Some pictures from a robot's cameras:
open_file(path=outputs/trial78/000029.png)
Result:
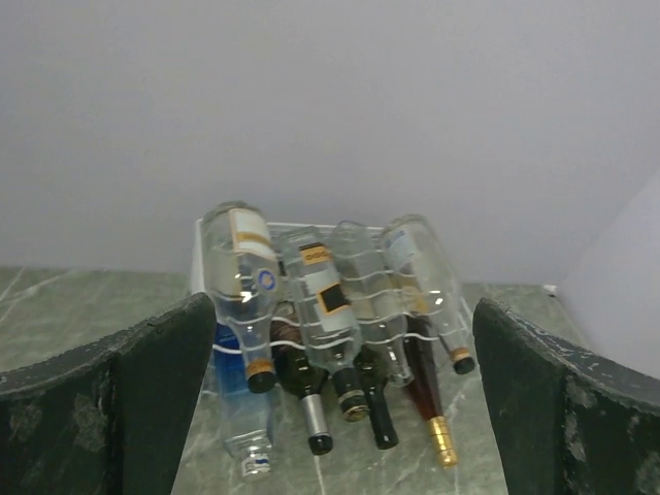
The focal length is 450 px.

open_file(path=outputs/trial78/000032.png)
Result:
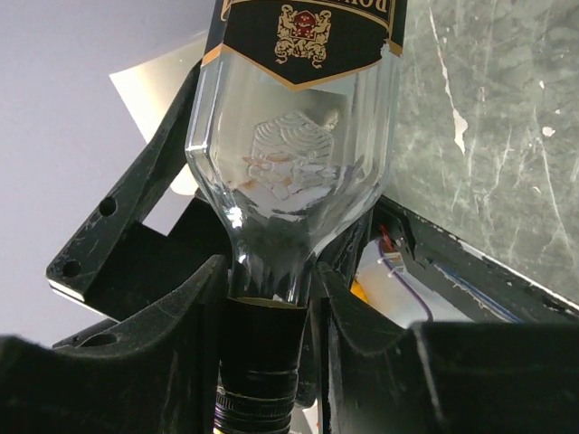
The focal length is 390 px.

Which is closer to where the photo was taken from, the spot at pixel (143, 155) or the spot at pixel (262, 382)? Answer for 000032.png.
the spot at pixel (262, 382)
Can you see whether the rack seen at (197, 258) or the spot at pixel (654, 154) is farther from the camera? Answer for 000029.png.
the spot at pixel (654, 154)
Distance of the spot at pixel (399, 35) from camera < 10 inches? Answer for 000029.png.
no
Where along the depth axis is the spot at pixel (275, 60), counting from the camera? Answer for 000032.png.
4.9 inches
